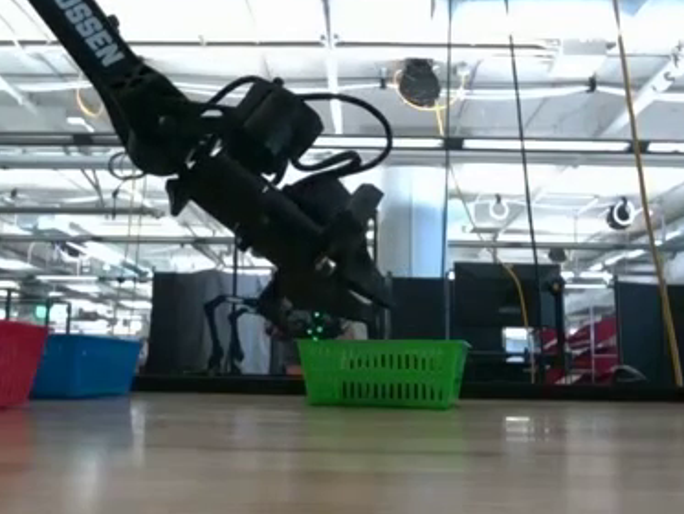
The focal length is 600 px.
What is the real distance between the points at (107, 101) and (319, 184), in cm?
19.2
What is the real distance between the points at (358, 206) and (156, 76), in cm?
19.6
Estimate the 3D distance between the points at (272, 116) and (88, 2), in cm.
16.7
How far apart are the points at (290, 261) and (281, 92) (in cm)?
15.2
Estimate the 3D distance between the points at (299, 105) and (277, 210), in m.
0.101
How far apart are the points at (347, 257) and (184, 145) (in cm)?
16.3
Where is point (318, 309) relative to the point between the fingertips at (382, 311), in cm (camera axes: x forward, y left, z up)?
0.0, 6.1, 0.2
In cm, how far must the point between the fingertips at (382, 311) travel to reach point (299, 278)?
8.4
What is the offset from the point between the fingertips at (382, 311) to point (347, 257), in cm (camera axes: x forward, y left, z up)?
-6.7, 3.3, 4.5
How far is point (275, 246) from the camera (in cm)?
52.0
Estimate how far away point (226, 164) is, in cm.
50.8
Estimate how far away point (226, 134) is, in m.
0.543
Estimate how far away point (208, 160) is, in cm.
50.4
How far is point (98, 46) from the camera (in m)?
0.479
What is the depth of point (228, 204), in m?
0.509
